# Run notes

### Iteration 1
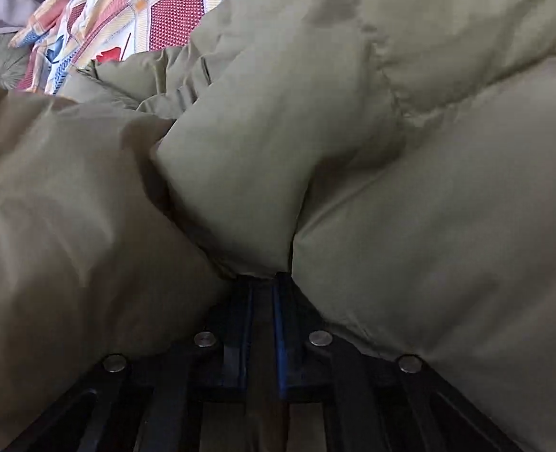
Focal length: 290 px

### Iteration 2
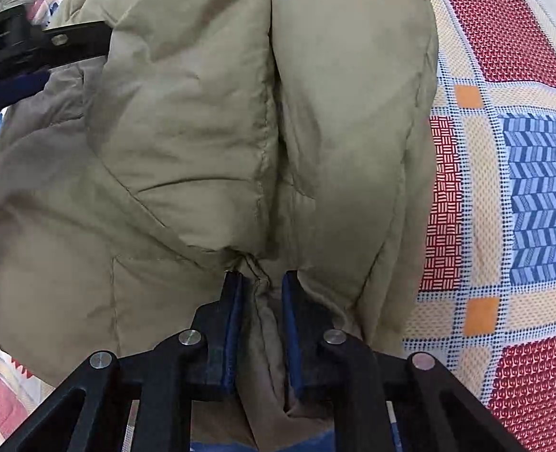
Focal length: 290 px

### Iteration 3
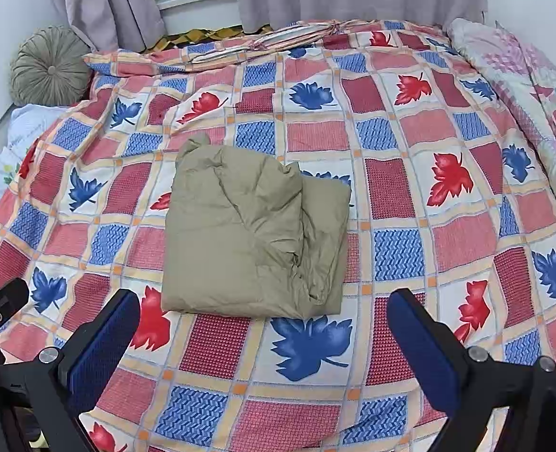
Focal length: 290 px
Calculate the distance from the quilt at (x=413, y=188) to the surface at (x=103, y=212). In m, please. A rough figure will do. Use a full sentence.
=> The quilt at (x=413, y=188) and the surface at (x=103, y=212) sit about 0.70 meters from each other.
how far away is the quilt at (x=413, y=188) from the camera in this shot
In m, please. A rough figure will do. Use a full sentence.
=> The image puts the quilt at (x=413, y=188) at a depth of 0.58 meters.
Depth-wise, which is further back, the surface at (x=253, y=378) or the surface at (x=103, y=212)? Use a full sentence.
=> Of the surface at (x=253, y=378) and the surface at (x=103, y=212), the camera is farther from the surface at (x=103, y=212).
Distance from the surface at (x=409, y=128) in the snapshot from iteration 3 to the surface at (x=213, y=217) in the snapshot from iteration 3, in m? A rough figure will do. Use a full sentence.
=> The distance separating the surface at (x=213, y=217) in the snapshot from iteration 3 and the surface at (x=409, y=128) in the snapshot from iteration 3 is roughly 0.52 meters.
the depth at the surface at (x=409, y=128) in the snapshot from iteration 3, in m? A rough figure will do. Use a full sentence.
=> Looking through the camera, the surface at (x=409, y=128) in the snapshot from iteration 3 is about 0.65 meters away.
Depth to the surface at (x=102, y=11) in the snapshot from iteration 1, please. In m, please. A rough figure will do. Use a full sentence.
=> Measured from the camera, the surface at (x=102, y=11) in the snapshot from iteration 1 is 0.31 meters away.
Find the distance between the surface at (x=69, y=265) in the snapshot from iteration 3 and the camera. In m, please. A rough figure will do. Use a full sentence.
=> The range from the camera to the surface at (x=69, y=265) in the snapshot from iteration 3 is 0.55 meters.
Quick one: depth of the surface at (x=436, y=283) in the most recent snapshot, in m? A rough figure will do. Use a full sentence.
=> The camera sees the surface at (x=436, y=283) in the most recent snapshot at a depth of 0.46 meters.
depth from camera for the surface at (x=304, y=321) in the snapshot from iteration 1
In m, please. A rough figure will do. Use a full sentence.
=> The surface at (x=304, y=321) in the snapshot from iteration 1 sits 0.08 meters from the camera.
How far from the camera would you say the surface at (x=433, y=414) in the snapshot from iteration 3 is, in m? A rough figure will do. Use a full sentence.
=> The surface at (x=433, y=414) in the snapshot from iteration 3 sits 0.34 meters from the camera.
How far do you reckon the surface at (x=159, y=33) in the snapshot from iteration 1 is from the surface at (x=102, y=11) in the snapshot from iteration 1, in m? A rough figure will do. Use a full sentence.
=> Measured in 3D, the distance from the surface at (x=159, y=33) in the snapshot from iteration 1 to the surface at (x=102, y=11) in the snapshot from iteration 1 is 0.20 meters.
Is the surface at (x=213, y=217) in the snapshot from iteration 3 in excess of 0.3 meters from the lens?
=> yes
